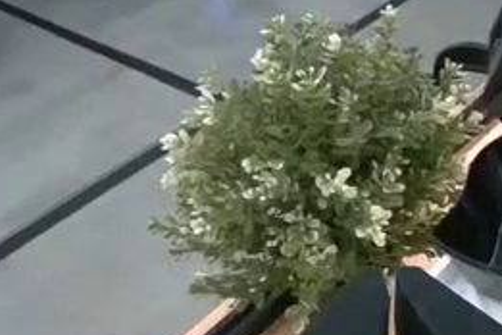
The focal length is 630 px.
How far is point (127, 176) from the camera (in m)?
2.069
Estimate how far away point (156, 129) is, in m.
2.274
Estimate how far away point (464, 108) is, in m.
0.343
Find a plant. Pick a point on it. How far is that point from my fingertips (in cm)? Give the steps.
Where the fingertips would meet: pixel (392, 300), depth ≈ 11.0 cm
Plant: pixel (322, 168), depth ≈ 31.2 cm
Ahead = object depth − fingertip depth = 31.2 − 11.0 = 20.2 cm
Right of the fingertips ≈ -1.6 cm
Down from the fingertips ≈ -3.0 cm
Straight-line distance = √(ahead² + right² + down²) = √(20.2² + (-1.6)² + (-3.0)²) = 20.5 cm
